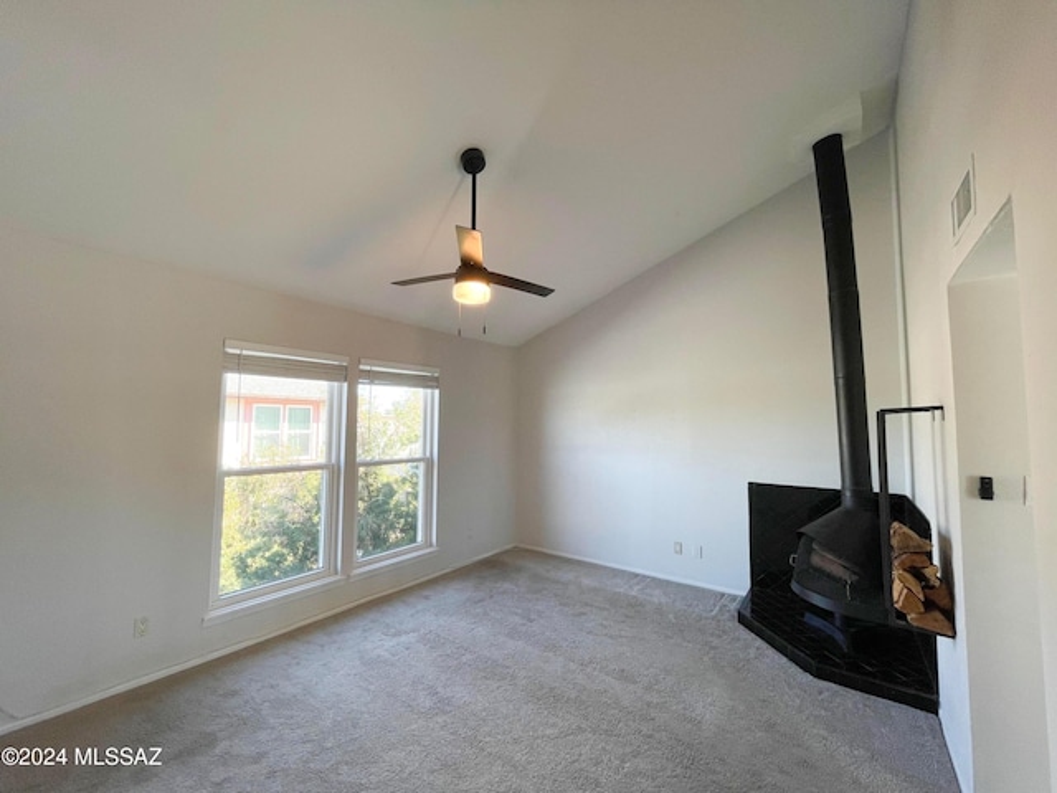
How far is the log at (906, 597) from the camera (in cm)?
200.3
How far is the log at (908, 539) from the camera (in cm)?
216.2
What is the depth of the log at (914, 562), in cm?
209.5
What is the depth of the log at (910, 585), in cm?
202.1
